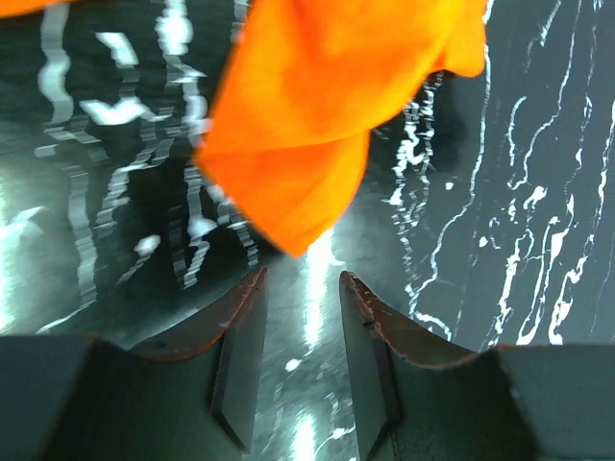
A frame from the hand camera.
[request] What's the z-distance of the orange t-shirt seen at (317, 126) from the camera? Answer in a sentence.
[reply] The orange t-shirt seen at (317, 126) is at a depth of 0.133 meters.
[request] Estimate the distance from the camera to point (474, 306). Answer in a sentence.
[reply] The range from the camera to point (474, 306) is 0.238 meters.
[request] How far away from the viewer does point (432, 46) sit? Answer in a sentence.
[reply] Point (432, 46) appears at a camera distance of 0.122 meters.
[request] Give me the depth of point (394, 279). Answer in a sentence.
[reply] The distance from the camera to point (394, 279) comes out to 0.201 meters.
[request] Let me know the depth of point (185, 101). Answer in a sentence.
[reply] Along the camera's viewing axis, point (185, 101) is 0.137 meters out.
[request] Out of point (129, 218) and point (414, 237), which one is the farther away? Answer in a sentence.
[reply] Of point (129, 218) and point (414, 237), the one sitting further away is point (414, 237).
